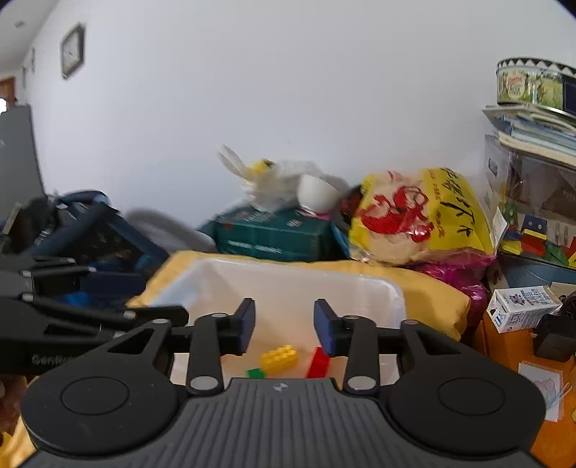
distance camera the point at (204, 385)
Approx. 5.5 cm.
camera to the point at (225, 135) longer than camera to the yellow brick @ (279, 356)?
Yep.
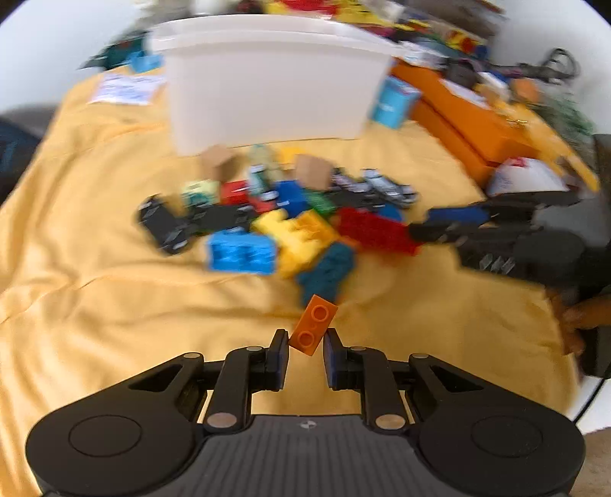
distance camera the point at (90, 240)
Approx. 19.8 cm.
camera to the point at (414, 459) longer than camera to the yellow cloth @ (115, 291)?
Nope.
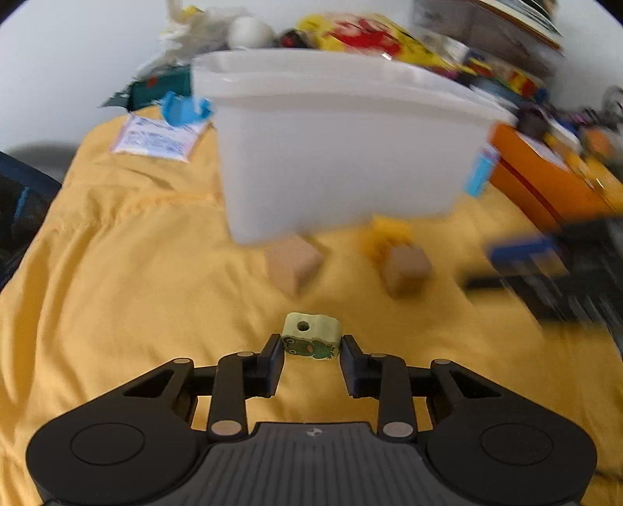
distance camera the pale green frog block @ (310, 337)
Approx. 13.6 cm.
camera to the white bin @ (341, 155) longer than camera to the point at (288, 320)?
Yep.
